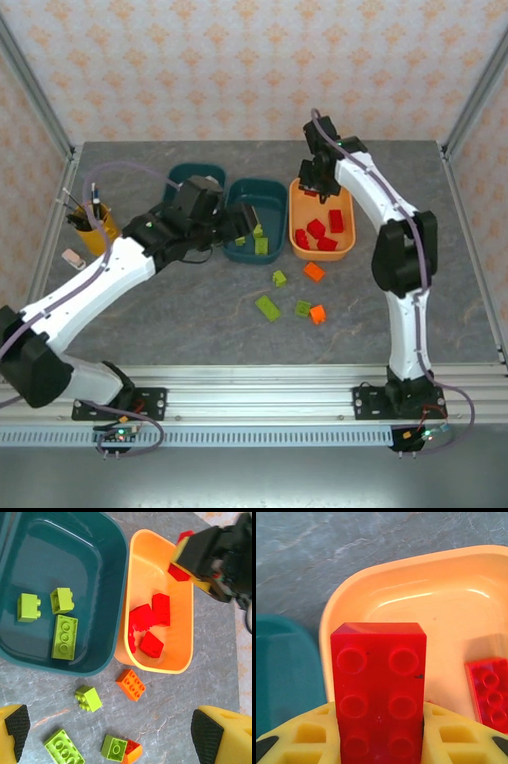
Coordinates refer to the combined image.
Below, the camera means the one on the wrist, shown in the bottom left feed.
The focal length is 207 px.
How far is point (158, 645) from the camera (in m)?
0.395
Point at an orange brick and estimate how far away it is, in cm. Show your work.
Pixel: (131, 684)
Opposite edges: (122, 673), (140, 696)
Apparent span = sqrt((140 - 122)^2 + (696 - 673)^2) = 29 px
Actual span ≈ 5.2 cm
Distance from the camera = focal length * actual span / apparent span = 207 * 5.2 / 29 = 37.1 cm
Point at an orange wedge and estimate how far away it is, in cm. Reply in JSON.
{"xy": [133, 753], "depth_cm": 33.3}
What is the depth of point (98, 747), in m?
0.332
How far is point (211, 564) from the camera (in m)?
0.226
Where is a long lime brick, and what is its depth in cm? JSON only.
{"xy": [64, 747], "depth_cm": 29.2}
